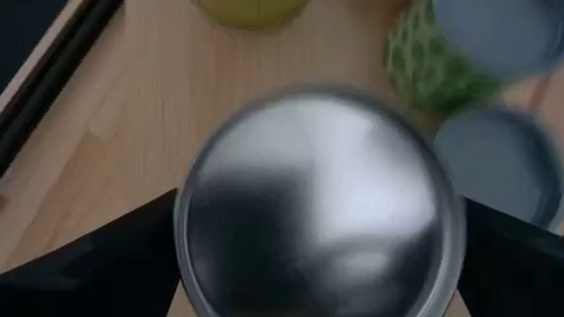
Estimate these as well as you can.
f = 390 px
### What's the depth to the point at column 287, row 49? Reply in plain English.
20.0 cm or so.

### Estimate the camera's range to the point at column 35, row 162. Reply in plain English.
Close to 32.1 cm.

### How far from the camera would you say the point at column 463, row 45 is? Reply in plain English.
Depth: 14.7 cm.

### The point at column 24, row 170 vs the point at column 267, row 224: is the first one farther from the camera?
yes

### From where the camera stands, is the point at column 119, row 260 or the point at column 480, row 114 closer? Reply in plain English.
That's the point at column 119, row 260.

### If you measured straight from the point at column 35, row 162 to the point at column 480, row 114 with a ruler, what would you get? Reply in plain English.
About 33.2 cm, straight-line.

